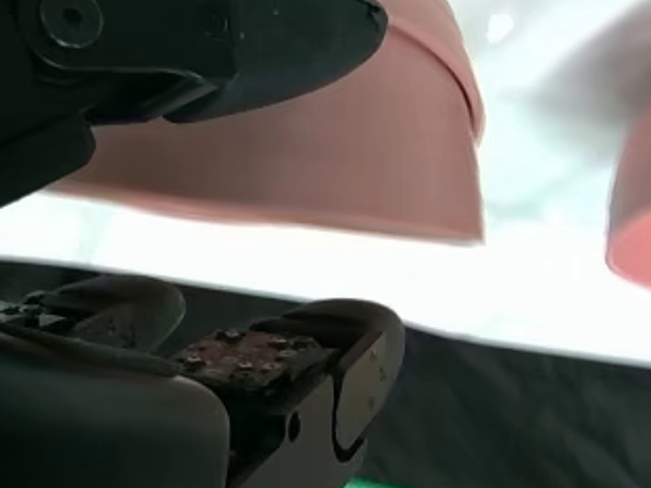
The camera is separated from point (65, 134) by 8.6 cm.
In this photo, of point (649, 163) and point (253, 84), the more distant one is point (649, 163).
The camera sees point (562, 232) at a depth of 40.5 cm.
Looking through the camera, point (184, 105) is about 10.1 cm away.
